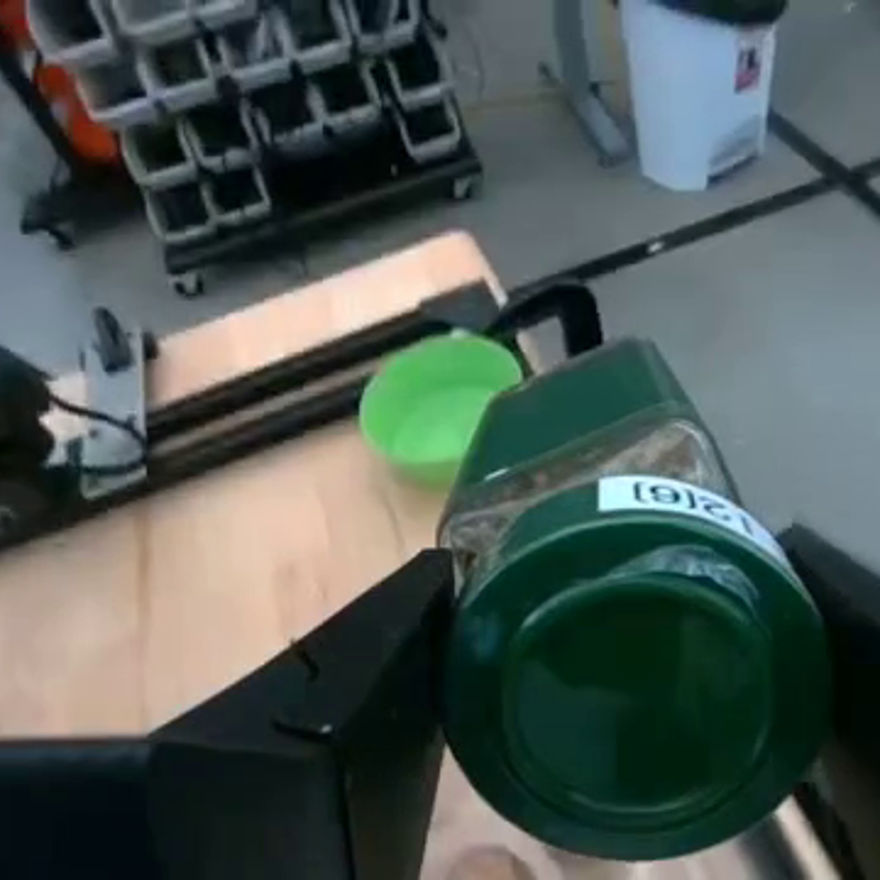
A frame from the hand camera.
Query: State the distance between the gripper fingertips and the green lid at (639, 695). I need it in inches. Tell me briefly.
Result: About 1.0 in straight-line.
